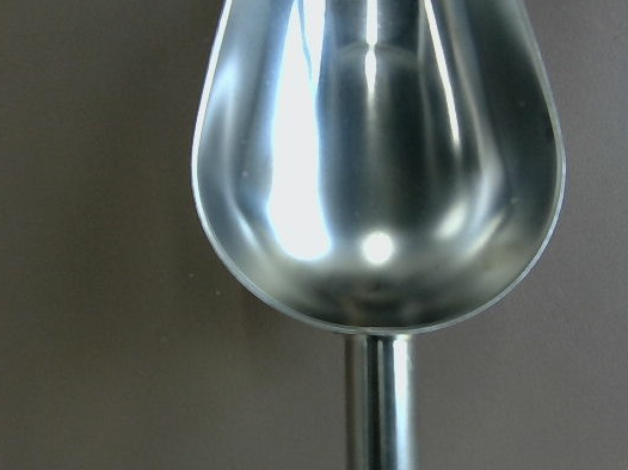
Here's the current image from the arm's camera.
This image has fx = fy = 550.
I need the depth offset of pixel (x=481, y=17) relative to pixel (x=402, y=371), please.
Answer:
around 0.047 m
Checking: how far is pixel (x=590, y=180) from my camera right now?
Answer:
around 0.202 m
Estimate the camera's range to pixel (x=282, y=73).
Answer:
around 0.159 m
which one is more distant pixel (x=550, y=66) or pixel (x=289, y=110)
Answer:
pixel (x=550, y=66)
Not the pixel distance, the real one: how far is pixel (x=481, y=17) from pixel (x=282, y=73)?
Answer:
around 0.065 m
